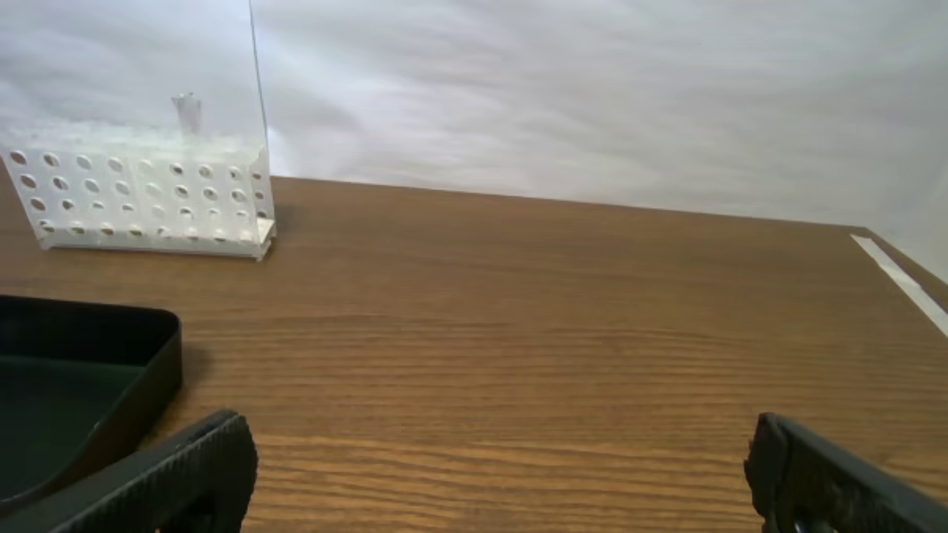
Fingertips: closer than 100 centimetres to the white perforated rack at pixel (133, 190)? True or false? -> true
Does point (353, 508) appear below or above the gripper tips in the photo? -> below
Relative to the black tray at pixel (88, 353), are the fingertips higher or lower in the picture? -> lower
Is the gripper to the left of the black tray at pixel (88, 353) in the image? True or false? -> false
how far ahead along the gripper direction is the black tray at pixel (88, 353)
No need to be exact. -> 0.16 metres
